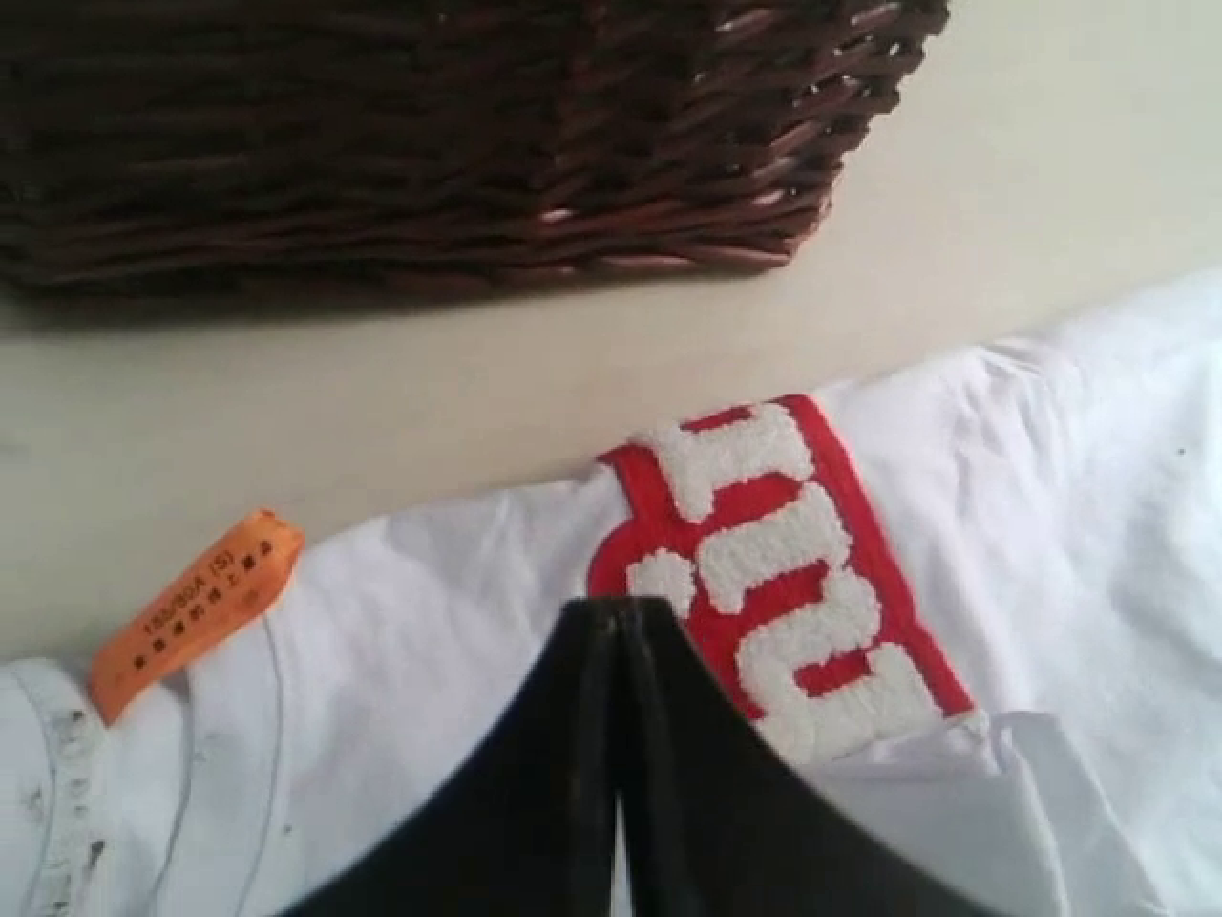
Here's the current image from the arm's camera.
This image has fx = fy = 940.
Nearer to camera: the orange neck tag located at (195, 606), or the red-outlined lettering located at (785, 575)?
The orange neck tag is nearer the lens.
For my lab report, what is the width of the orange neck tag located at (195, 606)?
It's about 0.7 inches across.
